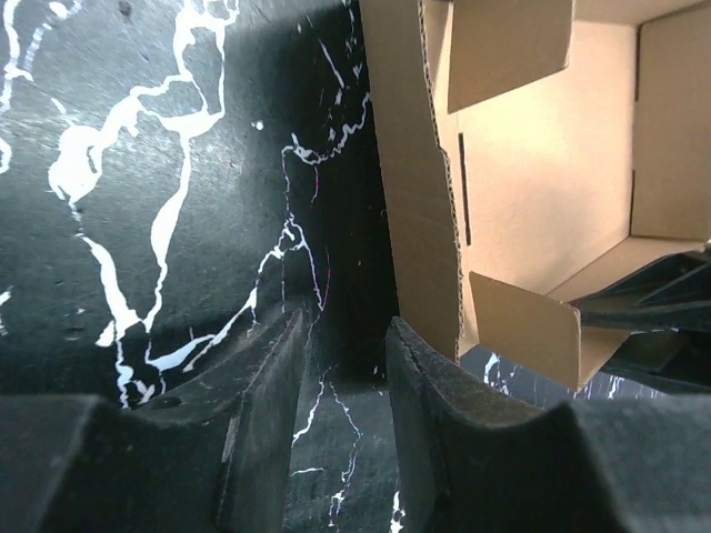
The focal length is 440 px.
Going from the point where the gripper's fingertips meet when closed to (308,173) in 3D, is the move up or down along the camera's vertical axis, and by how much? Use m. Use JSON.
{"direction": "up", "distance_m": 0.055}

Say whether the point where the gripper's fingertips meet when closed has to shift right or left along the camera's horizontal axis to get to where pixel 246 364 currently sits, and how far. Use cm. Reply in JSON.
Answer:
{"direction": "left", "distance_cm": 2.1}

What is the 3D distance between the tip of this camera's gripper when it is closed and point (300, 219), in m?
0.044

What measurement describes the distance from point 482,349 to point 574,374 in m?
0.064

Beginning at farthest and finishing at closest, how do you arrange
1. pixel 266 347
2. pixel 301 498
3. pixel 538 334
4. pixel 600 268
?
pixel 600 268
pixel 538 334
pixel 301 498
pixel 266 347

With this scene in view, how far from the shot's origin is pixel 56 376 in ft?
0.394

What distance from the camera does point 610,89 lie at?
33.3cm

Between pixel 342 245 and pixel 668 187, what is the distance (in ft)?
1.111

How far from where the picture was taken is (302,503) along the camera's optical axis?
0.608 feet

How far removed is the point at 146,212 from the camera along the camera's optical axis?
0.130 metres

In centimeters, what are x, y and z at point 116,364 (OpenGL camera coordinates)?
(-7.0, -2.9, -13.0)

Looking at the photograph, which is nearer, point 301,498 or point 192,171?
point 192,171

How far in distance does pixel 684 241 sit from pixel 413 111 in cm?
34.3

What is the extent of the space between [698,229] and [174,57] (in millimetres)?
414

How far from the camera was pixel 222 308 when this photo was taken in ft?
0.492

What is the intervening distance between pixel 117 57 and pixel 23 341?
81 mm

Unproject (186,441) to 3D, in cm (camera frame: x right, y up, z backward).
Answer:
(-1.7, -1.8, -4.6)

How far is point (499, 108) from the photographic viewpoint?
23.9cm

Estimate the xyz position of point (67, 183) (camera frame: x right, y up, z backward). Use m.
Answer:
(-0.075, 0.023, -0.116)

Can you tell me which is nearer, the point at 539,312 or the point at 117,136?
the point at 117,136

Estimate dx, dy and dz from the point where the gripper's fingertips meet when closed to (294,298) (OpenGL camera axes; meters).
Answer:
(-0.018, 0.008, -0.020)

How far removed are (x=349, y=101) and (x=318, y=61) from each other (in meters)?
0.020

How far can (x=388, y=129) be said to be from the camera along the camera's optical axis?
0.169 meters

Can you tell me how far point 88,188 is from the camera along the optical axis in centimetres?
11.9

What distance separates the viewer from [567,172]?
30.3cm

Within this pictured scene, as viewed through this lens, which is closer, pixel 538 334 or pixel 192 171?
pixel 192 171

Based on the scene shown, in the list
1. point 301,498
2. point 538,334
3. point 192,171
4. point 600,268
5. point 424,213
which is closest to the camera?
point 192,171
